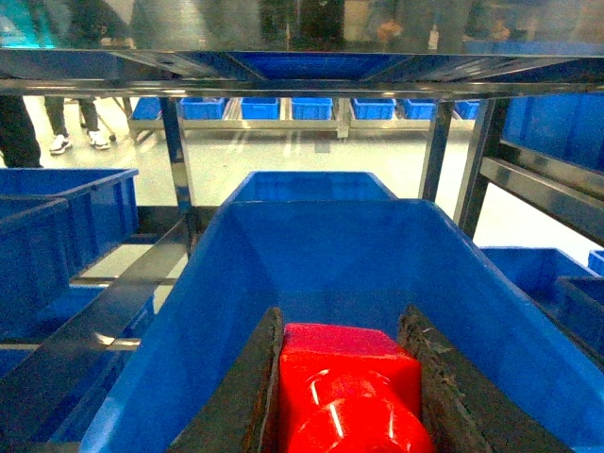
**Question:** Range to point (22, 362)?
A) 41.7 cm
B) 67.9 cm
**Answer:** A) 41.7 cm

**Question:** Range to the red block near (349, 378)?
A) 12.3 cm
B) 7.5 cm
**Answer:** B) 7.5 cm

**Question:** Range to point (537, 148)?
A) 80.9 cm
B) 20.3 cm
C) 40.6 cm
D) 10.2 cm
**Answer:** A) 80.9 cm

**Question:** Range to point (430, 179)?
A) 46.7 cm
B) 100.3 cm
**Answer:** B) 100.3 cm

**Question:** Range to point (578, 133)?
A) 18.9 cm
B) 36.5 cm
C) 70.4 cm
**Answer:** C) 70.4 cm

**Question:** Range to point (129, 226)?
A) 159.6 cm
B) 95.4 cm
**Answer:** B) 95.4 cm

